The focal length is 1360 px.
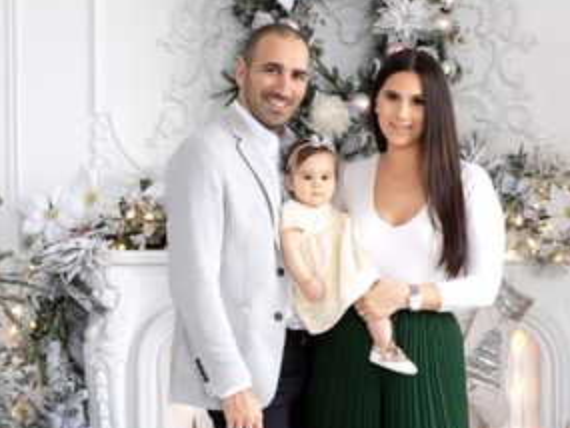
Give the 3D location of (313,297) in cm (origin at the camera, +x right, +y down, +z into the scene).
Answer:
(7, 20, 327)

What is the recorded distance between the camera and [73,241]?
14.5 feet

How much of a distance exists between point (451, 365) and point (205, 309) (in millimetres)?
649

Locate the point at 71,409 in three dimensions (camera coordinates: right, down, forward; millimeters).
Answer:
(-673, 615, 4304)

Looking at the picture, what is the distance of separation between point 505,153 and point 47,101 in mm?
1606

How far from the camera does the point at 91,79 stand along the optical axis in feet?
15.8

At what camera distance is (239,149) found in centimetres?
325

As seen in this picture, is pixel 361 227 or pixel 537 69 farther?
pixel 537 69

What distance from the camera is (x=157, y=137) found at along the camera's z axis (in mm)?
4789

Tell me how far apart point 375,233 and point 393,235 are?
4cm

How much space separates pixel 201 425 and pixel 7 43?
1485 mm

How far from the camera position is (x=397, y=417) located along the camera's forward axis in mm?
3257

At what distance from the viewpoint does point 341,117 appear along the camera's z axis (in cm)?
450

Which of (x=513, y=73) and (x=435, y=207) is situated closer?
(x=435, y=207)

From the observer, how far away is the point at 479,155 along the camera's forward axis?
4634mm

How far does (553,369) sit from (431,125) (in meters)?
1.45

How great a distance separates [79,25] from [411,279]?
1981 millimetres

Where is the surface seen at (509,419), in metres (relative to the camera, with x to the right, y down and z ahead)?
(0.75, 0.69, 4.52)

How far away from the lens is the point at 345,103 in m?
4.58

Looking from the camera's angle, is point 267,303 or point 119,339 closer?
point 267,303

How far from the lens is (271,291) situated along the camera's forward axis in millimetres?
3211
